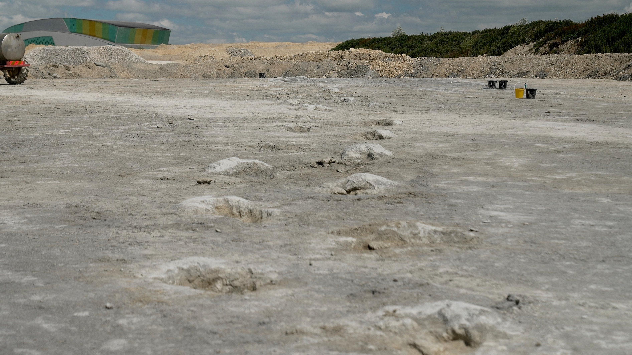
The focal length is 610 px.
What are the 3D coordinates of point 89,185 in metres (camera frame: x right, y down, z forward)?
(-2.01, 0.07, 5.41)

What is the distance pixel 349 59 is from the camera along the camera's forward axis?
3803 centimetres

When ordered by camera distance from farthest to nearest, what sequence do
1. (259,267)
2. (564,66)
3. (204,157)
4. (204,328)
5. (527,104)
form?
(564,66) → (527,104) → (204,157) → (259,267) → (204,328)

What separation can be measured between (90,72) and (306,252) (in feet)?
109

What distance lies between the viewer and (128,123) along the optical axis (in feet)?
32.6

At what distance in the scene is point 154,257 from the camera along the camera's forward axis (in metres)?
3.44

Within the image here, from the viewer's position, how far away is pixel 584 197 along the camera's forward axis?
4863mm

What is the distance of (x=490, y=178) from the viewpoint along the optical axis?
561 centimetres

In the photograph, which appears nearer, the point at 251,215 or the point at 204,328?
the point at 204,328

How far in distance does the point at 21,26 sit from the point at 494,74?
6389cm

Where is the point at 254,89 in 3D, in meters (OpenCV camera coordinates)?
(-2.03, -2.89, 20.05)

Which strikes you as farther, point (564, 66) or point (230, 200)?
point (564, 66)

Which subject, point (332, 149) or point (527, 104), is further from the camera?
point (527, 104)

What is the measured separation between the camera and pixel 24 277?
309cm

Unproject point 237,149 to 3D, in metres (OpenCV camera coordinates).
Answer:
(-0.95, -0.34, 7.43)

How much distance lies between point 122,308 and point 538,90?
18703 mm

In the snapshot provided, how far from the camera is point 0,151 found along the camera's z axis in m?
7.21

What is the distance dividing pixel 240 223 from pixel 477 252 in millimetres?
1599

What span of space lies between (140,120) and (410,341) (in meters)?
8.86

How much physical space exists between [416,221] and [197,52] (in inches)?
2206

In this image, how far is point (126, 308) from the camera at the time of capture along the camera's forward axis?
2.70m

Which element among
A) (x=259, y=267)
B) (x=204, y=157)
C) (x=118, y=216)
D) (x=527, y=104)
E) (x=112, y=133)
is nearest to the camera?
(x=259, y=267)

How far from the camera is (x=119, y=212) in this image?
4480mm
